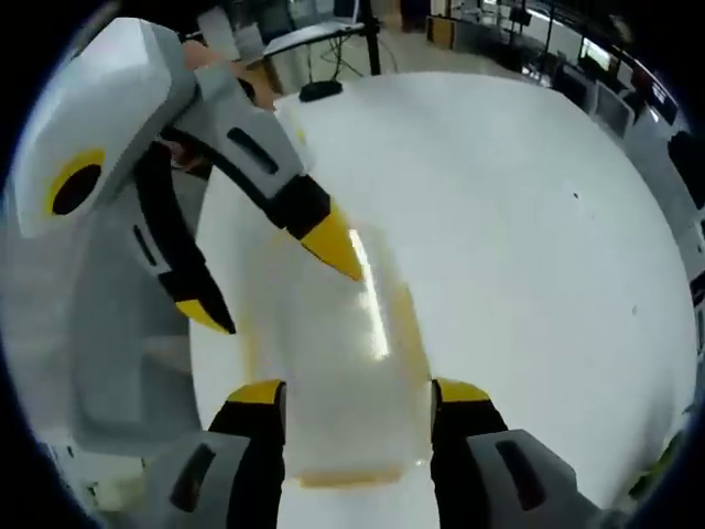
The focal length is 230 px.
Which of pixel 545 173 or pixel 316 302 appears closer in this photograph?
pixel 316 302

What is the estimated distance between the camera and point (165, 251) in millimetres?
103

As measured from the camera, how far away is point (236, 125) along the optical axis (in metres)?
0.065

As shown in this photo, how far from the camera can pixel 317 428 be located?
17.0 centimetres

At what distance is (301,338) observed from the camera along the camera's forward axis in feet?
0.679

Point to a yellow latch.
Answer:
(342, 475)

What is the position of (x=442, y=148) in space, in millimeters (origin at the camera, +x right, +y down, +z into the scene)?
(126, -177, 291)

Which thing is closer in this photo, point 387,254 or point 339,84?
point 387,254

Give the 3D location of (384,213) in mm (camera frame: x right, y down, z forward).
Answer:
(32, -62, 252)

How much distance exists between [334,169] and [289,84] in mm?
2052

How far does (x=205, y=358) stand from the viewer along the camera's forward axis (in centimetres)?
20.8

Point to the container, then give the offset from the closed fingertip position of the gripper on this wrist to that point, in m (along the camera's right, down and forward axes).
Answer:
[336, 364], offset (-0.029, 0.028, 0.066)

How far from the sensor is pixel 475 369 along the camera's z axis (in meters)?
0.174

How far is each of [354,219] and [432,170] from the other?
0.127 m

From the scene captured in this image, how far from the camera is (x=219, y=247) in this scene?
0.267m

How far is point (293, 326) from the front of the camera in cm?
21.3

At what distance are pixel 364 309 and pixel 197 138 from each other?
18.4 centimetres

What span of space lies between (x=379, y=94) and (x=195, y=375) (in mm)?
576
